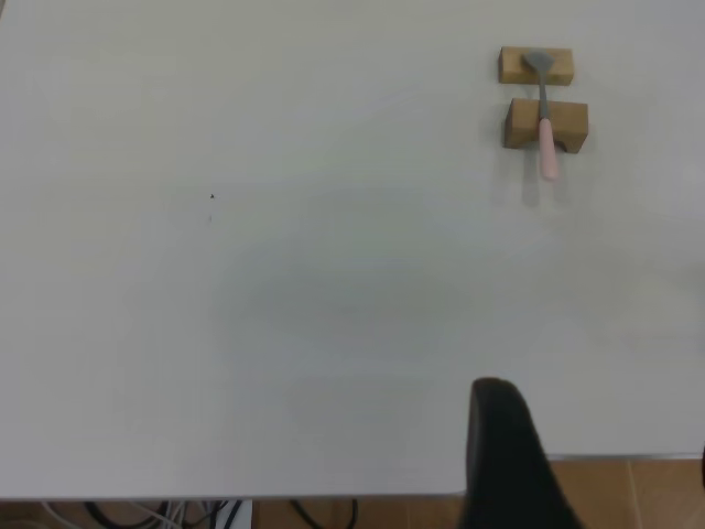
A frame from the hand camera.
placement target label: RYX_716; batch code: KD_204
Question: Which object, the point at [557, 366] or the point at [355, 122], has more distance to the camera?
Answer: the point at [355, 122]

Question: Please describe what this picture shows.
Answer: The picture shows a mostly empty white tabletop with a pink-handled utensil resting across two brown blocks at the upper right, a dark gripper part at the lower right, and cables over a brown tiled floor along the bottom.

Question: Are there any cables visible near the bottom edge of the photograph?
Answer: Yes, several cables are visible near the bottom edge.

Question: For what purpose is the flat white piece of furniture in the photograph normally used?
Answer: It is normally used as a surface on which to place objects or carry out work.

Question: How far does the camera sit from the spoon seen at [543, 126]? (Unit: centimeters) No need to be exact.
Answer: 54 centimetres

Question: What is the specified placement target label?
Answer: The specified placement target label is RYX_716.

